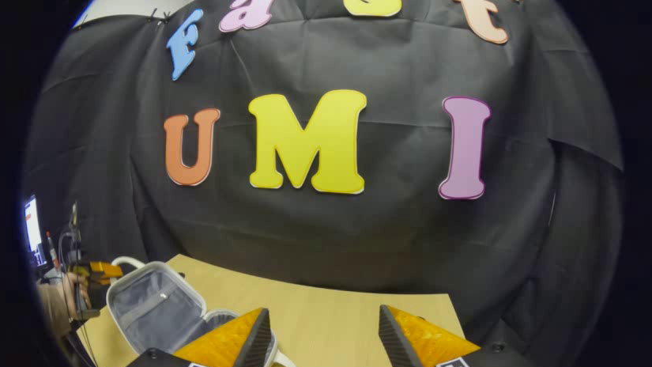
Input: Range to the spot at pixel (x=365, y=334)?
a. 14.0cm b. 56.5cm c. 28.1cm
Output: b
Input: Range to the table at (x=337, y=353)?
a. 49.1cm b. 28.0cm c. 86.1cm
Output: a
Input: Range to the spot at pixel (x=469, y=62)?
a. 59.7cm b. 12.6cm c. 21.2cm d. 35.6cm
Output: a
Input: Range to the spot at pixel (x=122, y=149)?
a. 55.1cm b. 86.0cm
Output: b
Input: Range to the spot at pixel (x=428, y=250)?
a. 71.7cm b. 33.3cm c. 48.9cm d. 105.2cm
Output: a
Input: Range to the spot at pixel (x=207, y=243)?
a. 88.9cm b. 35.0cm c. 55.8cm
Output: a
